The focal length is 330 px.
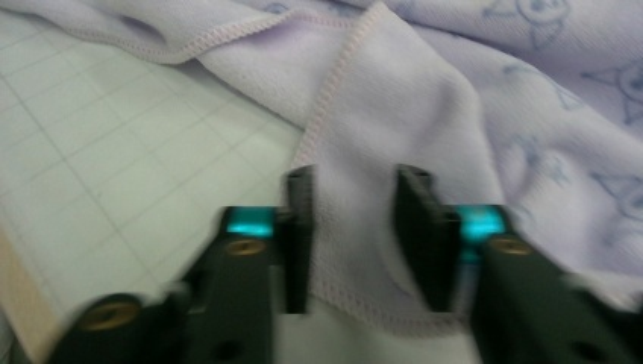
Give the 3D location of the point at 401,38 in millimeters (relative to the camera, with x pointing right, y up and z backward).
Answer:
(33, 59, -135)

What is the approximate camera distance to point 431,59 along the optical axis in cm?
12.8

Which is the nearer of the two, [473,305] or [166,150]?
[473,305]

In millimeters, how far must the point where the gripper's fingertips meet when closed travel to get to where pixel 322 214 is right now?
19

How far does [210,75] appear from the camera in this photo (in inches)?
5.76

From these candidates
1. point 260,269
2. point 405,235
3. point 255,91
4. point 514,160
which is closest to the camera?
point 260,269

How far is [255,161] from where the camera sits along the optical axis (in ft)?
0.409

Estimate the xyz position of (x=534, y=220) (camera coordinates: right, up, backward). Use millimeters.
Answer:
(63, -12, -96)

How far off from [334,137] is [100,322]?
79 mm

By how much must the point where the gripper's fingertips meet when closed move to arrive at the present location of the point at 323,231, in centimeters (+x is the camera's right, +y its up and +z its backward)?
(-0.8, -0.8, 1.9)

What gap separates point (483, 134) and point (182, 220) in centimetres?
10.4

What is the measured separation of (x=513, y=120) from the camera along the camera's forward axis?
0.124 metres

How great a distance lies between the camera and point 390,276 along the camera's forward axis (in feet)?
0.291

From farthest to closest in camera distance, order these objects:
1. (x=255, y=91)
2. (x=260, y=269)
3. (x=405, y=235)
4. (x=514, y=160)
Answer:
(x=255, y=91), (x=514, y=160), (x=405, y=235), (x=260, y=269)

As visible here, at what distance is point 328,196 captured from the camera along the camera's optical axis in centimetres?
9.8

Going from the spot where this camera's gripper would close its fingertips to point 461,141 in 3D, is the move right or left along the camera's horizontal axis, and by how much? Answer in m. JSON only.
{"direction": "right", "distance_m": 0.034}

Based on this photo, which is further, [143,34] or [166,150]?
[143,34]

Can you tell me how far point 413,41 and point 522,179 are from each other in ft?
0.230

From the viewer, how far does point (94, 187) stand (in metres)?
0.116

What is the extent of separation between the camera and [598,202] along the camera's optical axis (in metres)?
0.100

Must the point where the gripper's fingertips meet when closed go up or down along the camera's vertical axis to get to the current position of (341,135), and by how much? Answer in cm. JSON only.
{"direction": "up", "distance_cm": 2.2}

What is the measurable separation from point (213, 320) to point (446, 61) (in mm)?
127

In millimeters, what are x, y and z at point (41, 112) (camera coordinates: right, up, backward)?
(-113, 28, -132)

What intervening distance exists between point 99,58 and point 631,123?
234 mm

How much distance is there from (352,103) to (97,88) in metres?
0.110

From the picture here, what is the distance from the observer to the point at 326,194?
0.098 meters

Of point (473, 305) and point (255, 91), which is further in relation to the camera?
point (255, 91)
